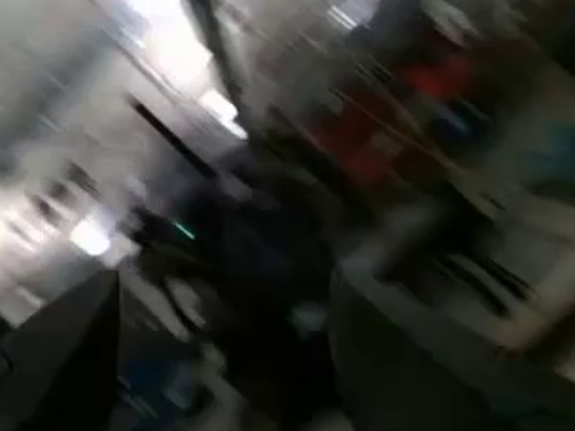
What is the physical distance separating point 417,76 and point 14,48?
6.177ft

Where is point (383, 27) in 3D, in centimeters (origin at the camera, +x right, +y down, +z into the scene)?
(45.2, -92.5, 312.9)

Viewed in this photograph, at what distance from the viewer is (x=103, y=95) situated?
10.582ft

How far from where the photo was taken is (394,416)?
8.3 centimetres

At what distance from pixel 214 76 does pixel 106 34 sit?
2.163 feet

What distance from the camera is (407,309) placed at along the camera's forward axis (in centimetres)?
9.0

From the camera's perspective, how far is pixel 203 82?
3370mm

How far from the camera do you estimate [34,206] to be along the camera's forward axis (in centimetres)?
350.0

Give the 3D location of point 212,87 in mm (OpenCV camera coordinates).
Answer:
(-421, -710, 3391)

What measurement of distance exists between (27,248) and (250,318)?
10.637ft

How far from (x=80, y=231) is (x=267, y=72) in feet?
4.743

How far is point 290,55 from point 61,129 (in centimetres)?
129.0

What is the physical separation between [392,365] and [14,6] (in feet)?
8.133

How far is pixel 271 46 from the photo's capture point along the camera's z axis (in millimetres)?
3274

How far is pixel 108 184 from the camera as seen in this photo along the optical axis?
11.921 ft

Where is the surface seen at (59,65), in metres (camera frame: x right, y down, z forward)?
(-1.075, -0.713, 2.752)

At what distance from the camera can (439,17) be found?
3.048 metres

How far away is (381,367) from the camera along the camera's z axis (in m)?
0.086

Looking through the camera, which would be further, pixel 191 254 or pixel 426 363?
pixel 191 254
